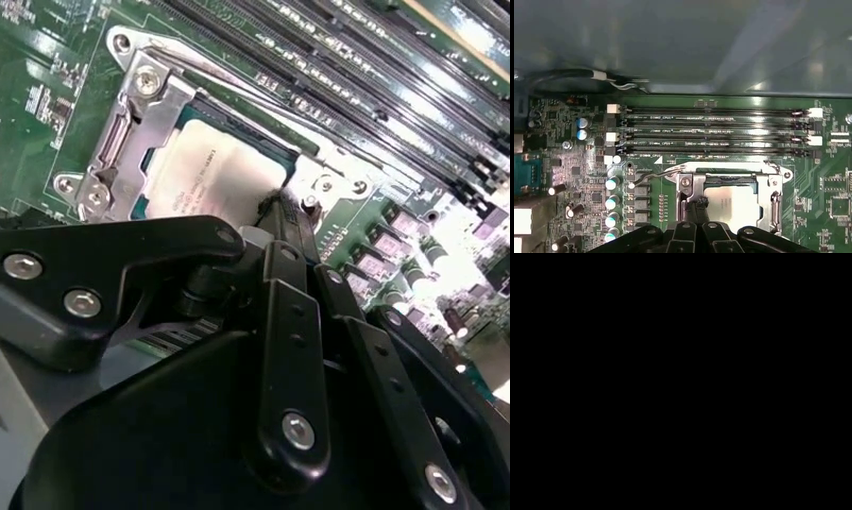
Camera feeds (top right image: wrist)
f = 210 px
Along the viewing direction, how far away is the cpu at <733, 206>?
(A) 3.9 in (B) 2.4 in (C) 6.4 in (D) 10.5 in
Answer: C
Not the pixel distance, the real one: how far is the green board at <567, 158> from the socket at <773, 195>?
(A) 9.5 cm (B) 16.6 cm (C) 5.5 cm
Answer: B
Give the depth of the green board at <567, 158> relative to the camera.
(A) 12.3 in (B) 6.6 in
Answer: B
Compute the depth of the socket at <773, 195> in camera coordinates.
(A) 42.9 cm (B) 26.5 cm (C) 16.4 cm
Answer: C
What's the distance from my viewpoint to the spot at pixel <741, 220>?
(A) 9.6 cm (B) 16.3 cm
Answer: B
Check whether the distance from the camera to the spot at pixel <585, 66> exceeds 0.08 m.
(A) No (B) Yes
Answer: B
